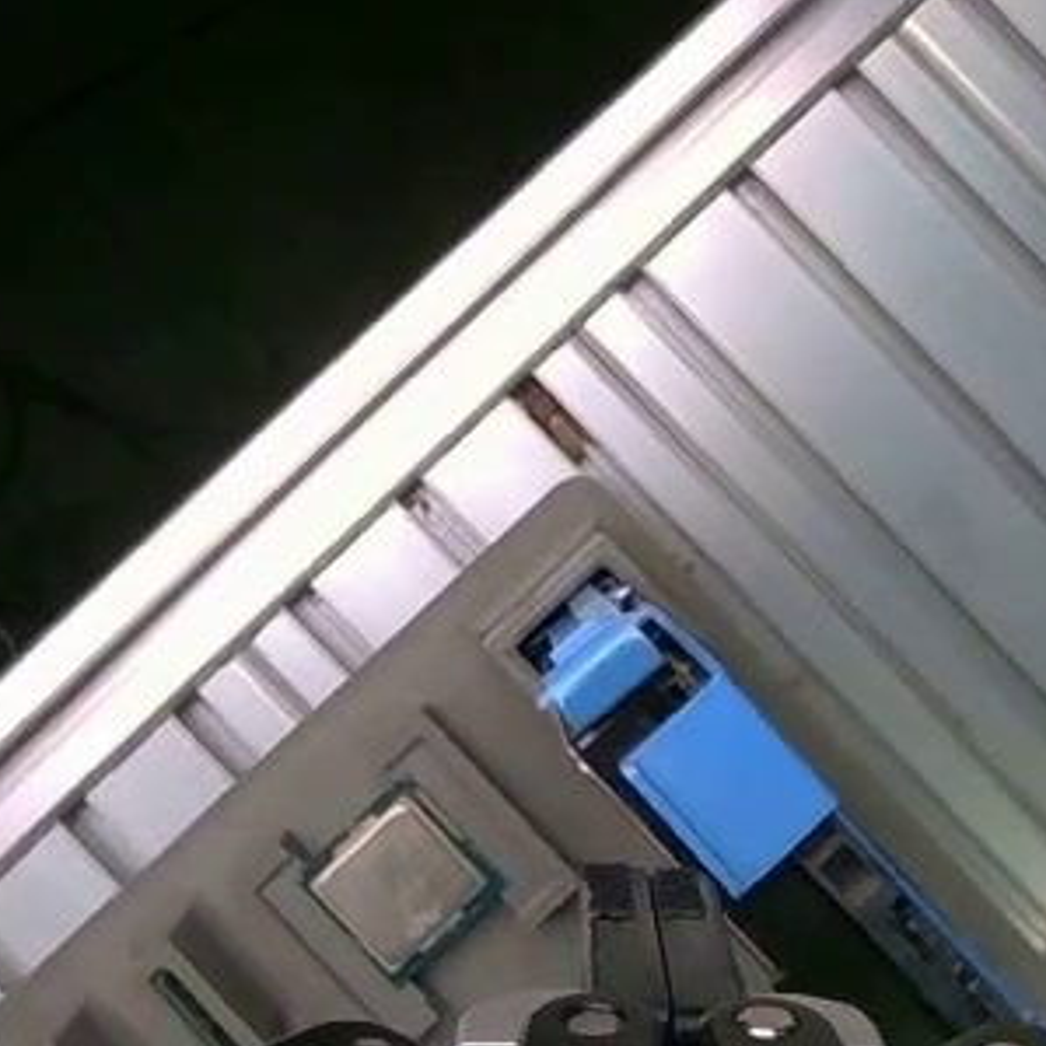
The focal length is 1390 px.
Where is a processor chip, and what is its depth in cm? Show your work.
Pixel: (400, 883)
Edge pixels: (349, 832), (451, 934)
Size in pixels = sqrt((451 - 349)^2 + (934 - 832)^2) = 144 px
Real size: about 3.5 cm
Distance from the camera = focal length * real size / size in pixels = 1390 * 3.5 / 144 = 33.8 cm
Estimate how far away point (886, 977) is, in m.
0.205
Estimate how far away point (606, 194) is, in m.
0.366
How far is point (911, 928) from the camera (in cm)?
20.5
